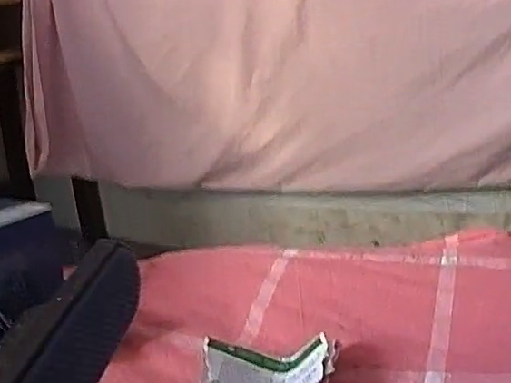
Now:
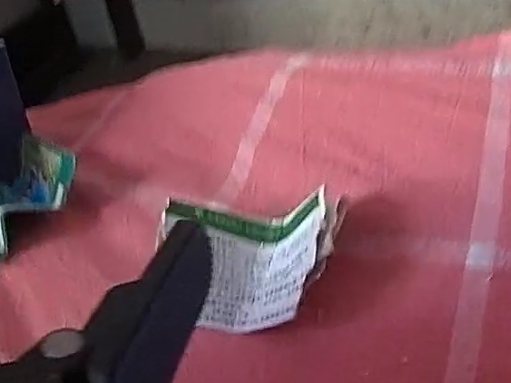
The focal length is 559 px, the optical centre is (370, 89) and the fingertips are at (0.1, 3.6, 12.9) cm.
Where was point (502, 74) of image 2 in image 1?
[447, 264]
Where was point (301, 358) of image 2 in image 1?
out of view
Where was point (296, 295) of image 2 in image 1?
out of view
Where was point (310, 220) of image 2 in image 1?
[315, 353]
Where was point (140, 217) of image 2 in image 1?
[175, 353]
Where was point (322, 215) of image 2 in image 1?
[325, 349]
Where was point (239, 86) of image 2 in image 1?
[248, 267]
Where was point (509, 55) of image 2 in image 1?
[453, 251]
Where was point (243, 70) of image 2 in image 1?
[249, 256]
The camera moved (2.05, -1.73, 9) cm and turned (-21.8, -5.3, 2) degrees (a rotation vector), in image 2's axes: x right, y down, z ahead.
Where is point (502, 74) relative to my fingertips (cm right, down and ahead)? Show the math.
Same point in image 1: (447, 264)
Lens distortion: too large to triangulate
Depth by eye ≈ 25.0 cm
Right of the camera = (x − centre x) × depth ÷ focal length = (502 − 370) × 25.0 ÷ 559 = 5.9 cm
Down from the camera = (y − centre y) × depth ÷ focal length = (74 − 89) × 25.0 ÷ 559 = -0.7 cm
Offset = (right, down, depth) − fingertips = (5.9, -0.7, 25.0) − (0.1, 3.6, 12.9) = (5.8, -4.3, 12.1) cm
Would the fingertips close on that exact spot? no
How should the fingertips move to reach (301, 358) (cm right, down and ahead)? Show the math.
Same point in image 1: out of view, so can't triangulate
Depth by eye ≈ 15.1 cm
Right of the camera ≈ -2.0 cm
Down from the camera ≈ 7.9 cm
Offset = (right, down, depth) − fingertips = (-2.0, 7.9, 15.1) − (0.1, 3.6, 12.9) = (-2.1, 4.3, 2.2) cm
Would the fingertips close on that exact spot? no
